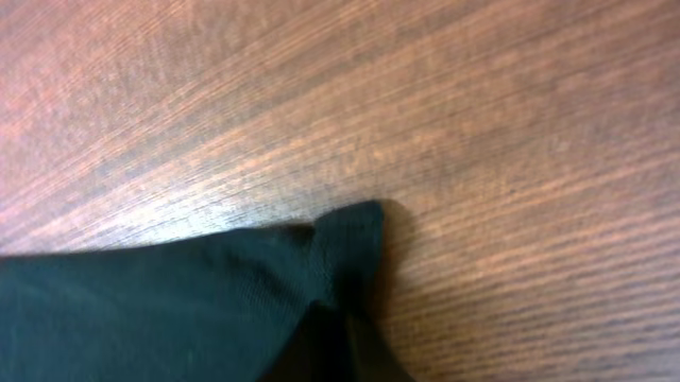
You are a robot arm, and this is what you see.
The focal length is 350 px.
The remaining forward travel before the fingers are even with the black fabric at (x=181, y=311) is 25mm.
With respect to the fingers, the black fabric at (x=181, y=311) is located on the left.
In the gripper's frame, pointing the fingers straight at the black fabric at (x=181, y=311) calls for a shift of 58mm left and 23mm down.
